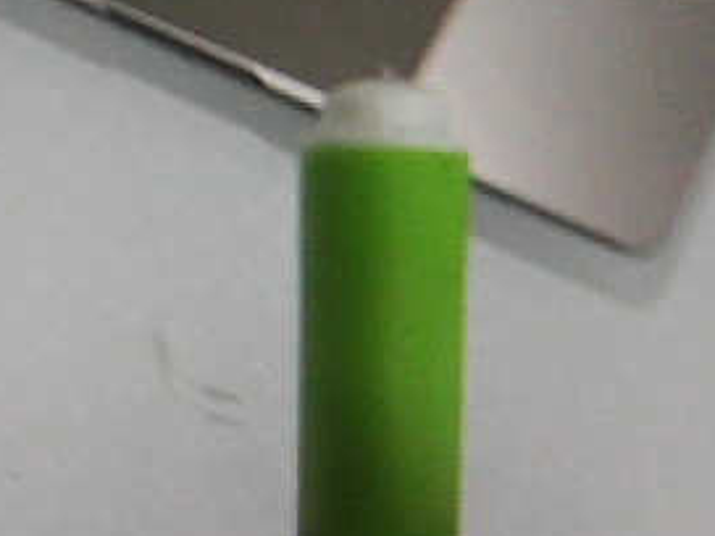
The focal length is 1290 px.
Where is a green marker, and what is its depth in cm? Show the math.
Location: (382, 250)
Opposite edges: (300, 526), (455, 528)
Span in pixels = √((455 - 300)² + (528 - 526)²) = 155 px
Real span ≈ 1.3 cm
Depth = focal length × real span / span in pixels = 1290 × 1.3 / 155 = 10.8 cm
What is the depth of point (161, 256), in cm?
37.0
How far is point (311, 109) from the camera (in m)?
0.385
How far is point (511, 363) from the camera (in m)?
0.358
